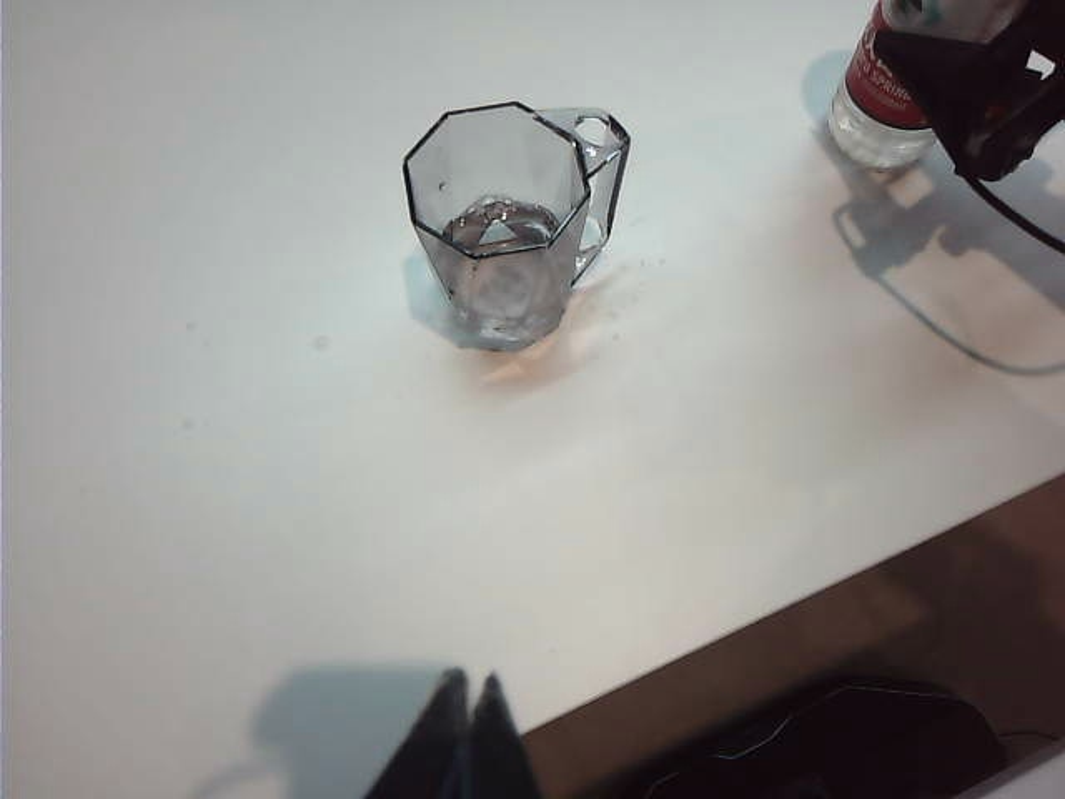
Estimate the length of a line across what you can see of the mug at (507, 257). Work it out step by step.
Real size ≈ 12.3 cm
Opposite edges: (500, 348), (520, 104)
Size in pixels = √((520 - 500)² + (348 - 104)²) = 245 px
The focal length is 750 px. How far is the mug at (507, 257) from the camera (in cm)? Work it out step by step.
Distance = focal length × real size / size in pixels = 750 × 12.3 / 245 = 37.7 cm
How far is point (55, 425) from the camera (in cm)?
39.2
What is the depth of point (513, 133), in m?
0.34
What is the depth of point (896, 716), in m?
0.36
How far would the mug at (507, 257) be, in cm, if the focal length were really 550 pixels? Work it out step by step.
Distance = focal length × real size / size in pixels = 550 × 12.3 / 245 = 27.6 cm
